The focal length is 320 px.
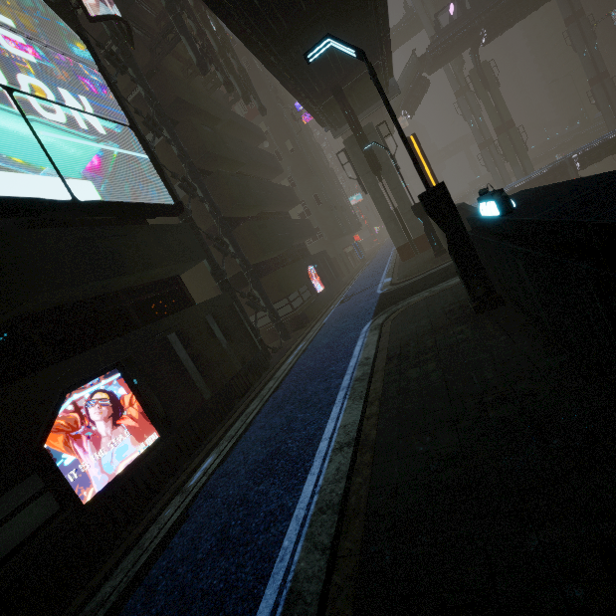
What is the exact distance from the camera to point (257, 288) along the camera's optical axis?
16.3 meters

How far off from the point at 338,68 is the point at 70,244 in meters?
15.8

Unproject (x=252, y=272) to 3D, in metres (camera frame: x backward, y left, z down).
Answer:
(-16.10, 2.82, -1.81)

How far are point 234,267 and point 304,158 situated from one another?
2023cm

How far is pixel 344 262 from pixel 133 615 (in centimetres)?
3390

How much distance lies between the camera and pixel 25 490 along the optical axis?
549 centimetres

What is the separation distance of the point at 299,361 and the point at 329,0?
13.4 metres

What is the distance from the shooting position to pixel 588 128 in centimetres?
7420

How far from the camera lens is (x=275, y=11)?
435 inches

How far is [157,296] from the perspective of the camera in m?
11.3

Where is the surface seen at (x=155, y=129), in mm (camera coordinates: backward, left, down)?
(-14104, 6747, -7895)

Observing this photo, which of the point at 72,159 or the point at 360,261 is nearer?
the point at 72,159

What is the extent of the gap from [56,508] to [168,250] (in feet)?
24.5

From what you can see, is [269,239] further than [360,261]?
No

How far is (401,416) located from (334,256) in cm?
3042

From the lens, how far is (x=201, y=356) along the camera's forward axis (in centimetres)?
985

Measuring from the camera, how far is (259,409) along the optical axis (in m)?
8.94

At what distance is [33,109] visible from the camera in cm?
815

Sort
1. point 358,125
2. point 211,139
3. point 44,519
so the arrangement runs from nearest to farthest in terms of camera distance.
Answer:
point 44,519 < point 211,139 < point 358,125

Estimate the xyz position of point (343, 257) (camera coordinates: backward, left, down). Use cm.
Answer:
(-3622, -407, -576)

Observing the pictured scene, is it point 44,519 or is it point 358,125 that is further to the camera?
point 358,125

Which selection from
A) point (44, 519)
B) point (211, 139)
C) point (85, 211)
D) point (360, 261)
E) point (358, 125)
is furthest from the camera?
point (360, 261)

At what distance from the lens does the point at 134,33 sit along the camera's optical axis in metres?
17.9
